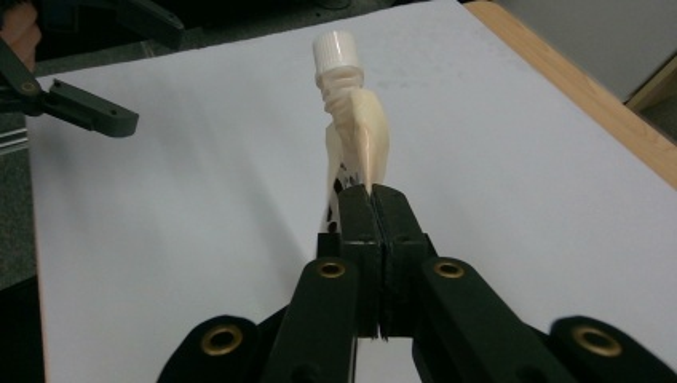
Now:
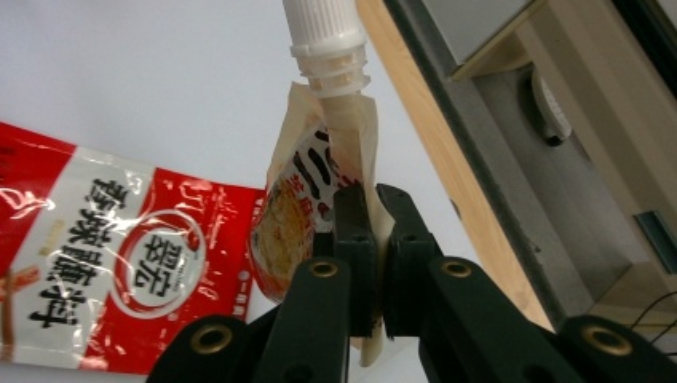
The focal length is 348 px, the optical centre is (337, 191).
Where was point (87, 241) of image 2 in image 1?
out of view
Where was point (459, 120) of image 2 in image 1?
hidden
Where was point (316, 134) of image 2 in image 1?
moved
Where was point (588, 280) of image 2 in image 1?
out of view
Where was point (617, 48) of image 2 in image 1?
out of view
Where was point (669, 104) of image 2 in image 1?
out of view
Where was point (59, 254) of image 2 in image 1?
out of view
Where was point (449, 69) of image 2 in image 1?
hidden
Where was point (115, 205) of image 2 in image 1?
out of view
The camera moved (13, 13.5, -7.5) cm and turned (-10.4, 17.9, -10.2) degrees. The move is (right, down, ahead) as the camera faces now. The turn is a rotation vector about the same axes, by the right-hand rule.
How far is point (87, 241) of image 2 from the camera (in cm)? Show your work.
Match in image 1: out of view, so can't triangulate
Estimated depth ~ 25.4 cm
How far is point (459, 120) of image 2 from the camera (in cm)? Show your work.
Match in image 1: hidden, so can't triangulate
Estimated depth ~ 147.6 cm
